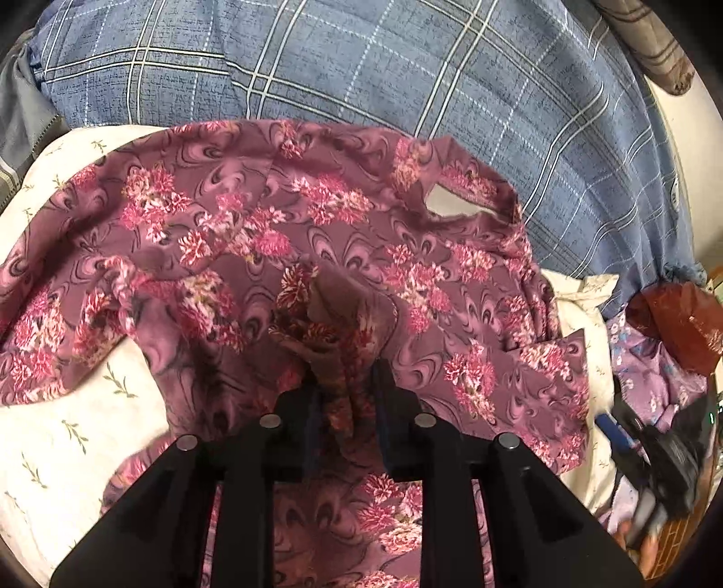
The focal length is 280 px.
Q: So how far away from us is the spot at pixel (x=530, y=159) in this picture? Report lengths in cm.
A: 21.6 centimeters or so.
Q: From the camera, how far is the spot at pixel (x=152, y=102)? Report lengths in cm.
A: About 15.4 centimeters.
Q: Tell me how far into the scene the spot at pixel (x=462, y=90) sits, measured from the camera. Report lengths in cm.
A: Roughly 18.0 centimeters from the viewpoint.
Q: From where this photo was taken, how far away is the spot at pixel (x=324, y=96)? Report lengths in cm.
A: I'd say 18.2 centimeters.
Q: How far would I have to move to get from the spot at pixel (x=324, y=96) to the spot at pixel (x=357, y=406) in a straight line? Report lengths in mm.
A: roughly 221 millimeters
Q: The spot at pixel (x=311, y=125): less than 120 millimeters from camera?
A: Nope.
